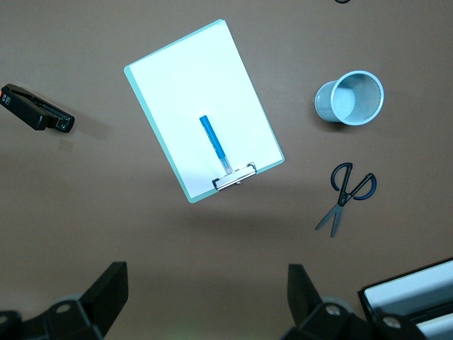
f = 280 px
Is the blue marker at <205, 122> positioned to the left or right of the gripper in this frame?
Should be left.
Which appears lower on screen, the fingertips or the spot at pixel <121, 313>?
The spot at pixel <121, 313> is lower in the photo.
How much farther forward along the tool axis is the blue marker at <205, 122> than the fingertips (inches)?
15.8 inches more.
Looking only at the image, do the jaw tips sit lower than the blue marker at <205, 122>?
Yes.
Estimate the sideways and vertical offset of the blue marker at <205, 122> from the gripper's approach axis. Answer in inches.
Move 1.2 inches left and 4.4 inches up.
